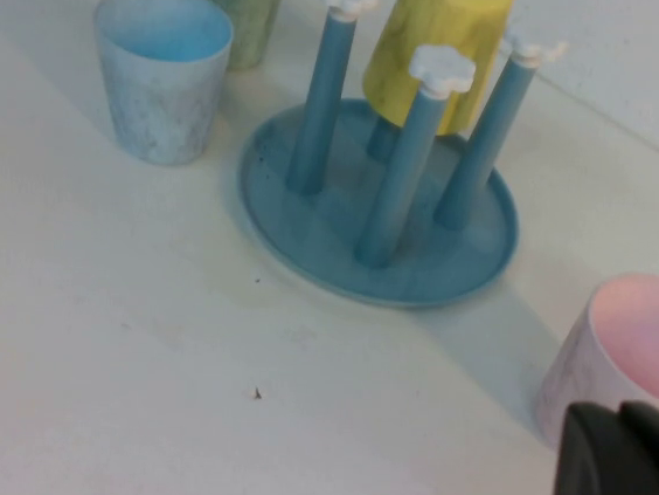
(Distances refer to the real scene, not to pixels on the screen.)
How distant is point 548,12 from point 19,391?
501mm

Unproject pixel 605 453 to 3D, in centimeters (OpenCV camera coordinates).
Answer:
(3.8, 2.8, 9.7)

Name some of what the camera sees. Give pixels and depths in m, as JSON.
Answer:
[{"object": "stand", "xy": [312, 243], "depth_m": 0.434}]

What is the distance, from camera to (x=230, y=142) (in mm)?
484

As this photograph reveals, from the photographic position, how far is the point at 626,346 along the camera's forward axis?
0.38 metres

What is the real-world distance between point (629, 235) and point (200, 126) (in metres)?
0.31

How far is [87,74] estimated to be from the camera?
49.6 cm

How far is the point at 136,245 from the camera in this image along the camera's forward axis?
0.41 meters

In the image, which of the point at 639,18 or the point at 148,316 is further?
the point at 639,18

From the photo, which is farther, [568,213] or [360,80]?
[360,80]

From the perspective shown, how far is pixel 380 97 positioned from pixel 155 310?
18.8 centimetres

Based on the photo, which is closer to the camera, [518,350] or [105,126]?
[518,350]

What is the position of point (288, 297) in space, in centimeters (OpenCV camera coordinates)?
(-2.4, 2.9, 40.5)

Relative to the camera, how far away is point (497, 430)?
0.38 meters

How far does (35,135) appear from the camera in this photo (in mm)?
447

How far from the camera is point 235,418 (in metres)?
0.35

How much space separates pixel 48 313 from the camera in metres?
0.36

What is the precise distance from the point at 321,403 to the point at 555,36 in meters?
0.23
